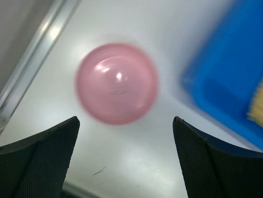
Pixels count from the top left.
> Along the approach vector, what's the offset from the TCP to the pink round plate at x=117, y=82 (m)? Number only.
0.22
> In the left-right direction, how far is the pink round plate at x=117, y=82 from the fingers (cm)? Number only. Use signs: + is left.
+3
